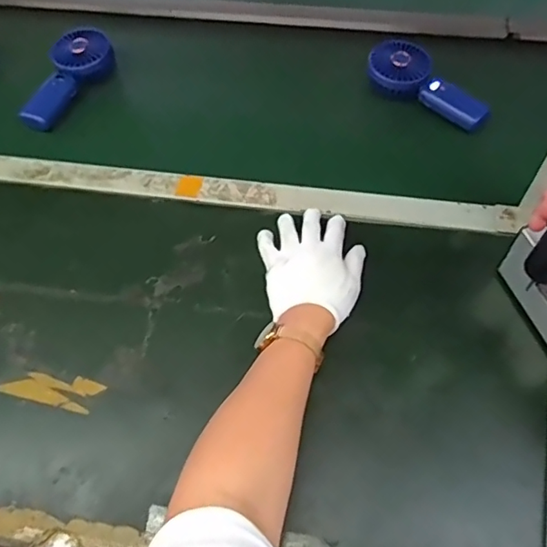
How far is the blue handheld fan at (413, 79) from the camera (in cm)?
72.9
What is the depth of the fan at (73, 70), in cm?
74.8
